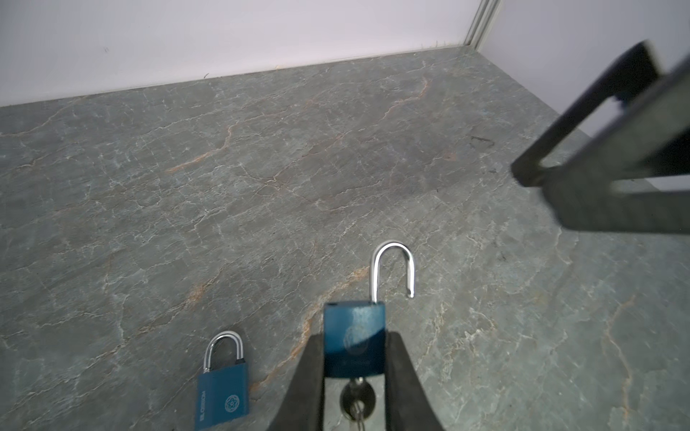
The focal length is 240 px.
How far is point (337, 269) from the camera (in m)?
0.27
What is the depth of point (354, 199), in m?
0.32
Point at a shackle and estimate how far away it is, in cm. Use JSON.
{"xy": [228, 334], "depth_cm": 21.7}
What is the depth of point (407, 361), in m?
0.08
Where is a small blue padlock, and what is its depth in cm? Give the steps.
Location: (221, 385)
Endpoints: (197, 380), (247, 380)
Span in the image = 247 - 197 = 50 px
Physical span: about 3.9 cm
Distance from the camera = focal length * physical span / span in the image = 240 * 3.9 / 50 = 18.7 cm
